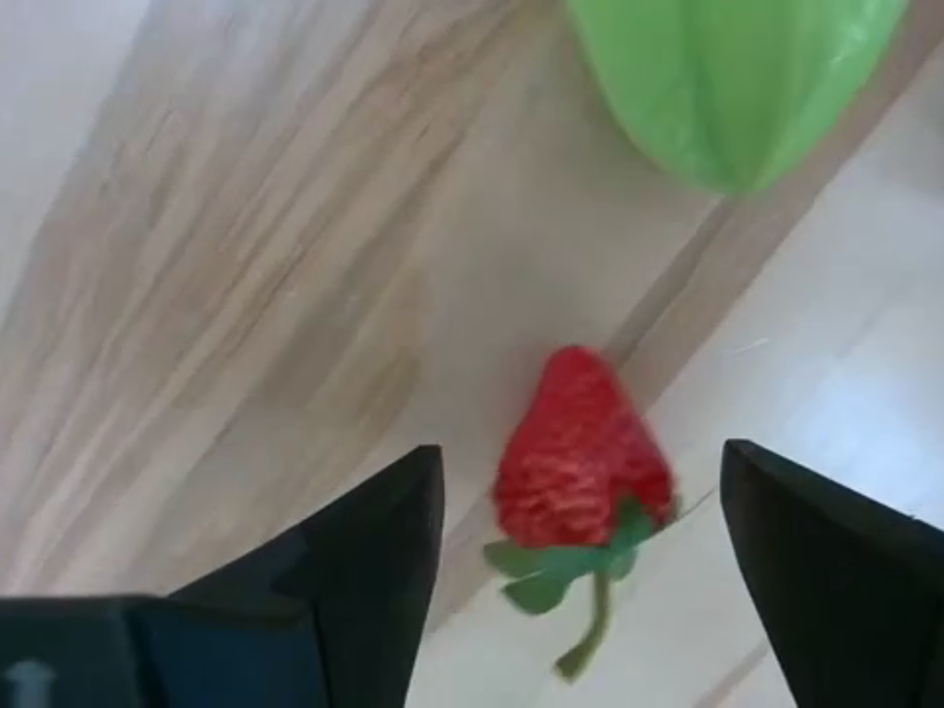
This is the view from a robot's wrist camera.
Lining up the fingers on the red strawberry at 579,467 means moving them 0.1 centimetres to the left and 0.8 centimetres up.
